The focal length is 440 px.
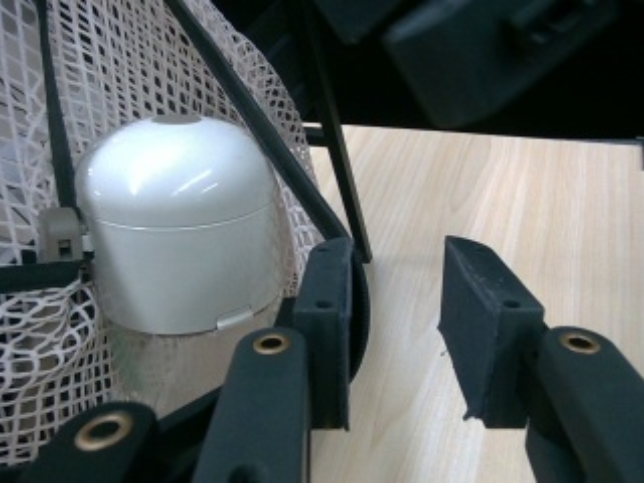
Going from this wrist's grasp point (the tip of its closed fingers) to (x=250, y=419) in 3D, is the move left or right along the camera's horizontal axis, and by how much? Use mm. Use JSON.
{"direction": "left", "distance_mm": 29}

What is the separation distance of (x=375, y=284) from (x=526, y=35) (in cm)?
32.1

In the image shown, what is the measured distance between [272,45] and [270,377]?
22.9cm

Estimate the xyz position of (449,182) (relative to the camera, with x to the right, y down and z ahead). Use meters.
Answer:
(0.136, -0.063, 0.454)

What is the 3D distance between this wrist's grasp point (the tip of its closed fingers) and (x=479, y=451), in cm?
22.9

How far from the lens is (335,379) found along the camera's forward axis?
79 mm

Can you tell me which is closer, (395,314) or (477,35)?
(477,35)

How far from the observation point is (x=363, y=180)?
1.596 feet

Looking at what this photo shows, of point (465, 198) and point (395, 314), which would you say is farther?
point (465, 198)

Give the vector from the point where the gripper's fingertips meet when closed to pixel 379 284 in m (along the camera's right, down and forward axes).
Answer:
(0.032, 0.031, 0.276)

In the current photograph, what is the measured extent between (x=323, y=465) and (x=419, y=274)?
17.4 centimetres

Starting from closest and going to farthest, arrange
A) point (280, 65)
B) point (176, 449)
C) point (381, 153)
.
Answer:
point (176, 449)
point (280, 65)
point (381, 153)

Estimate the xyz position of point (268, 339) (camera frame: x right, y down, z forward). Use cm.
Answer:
(-0.9, 1.7, 7.5)

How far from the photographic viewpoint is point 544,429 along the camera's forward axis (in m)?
0.065

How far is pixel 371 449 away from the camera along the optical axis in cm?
29.8

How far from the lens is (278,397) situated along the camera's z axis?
0.061m

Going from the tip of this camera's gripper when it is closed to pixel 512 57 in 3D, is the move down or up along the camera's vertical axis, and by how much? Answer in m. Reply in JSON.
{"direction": "up", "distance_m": 0.043}

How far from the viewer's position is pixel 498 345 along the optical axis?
0.239 feet

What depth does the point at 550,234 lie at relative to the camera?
0.380 m

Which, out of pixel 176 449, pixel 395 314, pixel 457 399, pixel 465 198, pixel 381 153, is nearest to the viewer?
pixel 176 449

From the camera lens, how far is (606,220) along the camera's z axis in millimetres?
377

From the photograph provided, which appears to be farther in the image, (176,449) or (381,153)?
(381,153)

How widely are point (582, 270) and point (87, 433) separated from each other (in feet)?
1.258

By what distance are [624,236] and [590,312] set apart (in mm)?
92

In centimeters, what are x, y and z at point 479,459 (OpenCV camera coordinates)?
(10.3, 14.3, 27.6)

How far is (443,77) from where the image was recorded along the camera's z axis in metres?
0.082
